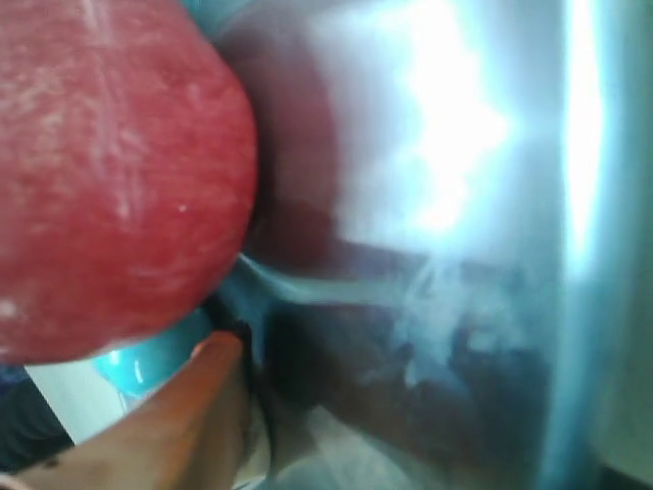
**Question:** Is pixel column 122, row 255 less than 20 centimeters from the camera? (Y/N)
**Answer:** Y

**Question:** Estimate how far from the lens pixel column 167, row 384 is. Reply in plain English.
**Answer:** From the lens, pixel column 167, row 384 is about 8.6 centimeters away.

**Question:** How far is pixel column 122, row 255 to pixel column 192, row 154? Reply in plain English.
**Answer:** Straight-line distance, pixel column 122, row 255 to pixel column 192, row 154: 2.0 centimeters.

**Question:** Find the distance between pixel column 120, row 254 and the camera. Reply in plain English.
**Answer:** From the lens, pixel column 120, row 254 is about 8.0 centimeters away.

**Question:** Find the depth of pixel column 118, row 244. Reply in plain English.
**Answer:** Pixel column 118, row 244 is at a depth of 7.9 centimeters.

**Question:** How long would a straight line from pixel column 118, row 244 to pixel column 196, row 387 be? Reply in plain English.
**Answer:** distance from pixel column 118, row 244 to pixel column 196, row 387 is roughly 2.7 centimeters

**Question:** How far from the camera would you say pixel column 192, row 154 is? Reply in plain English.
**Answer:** Measured from the camera, pixel column 192, row 154 is 8.5 centimeters away.

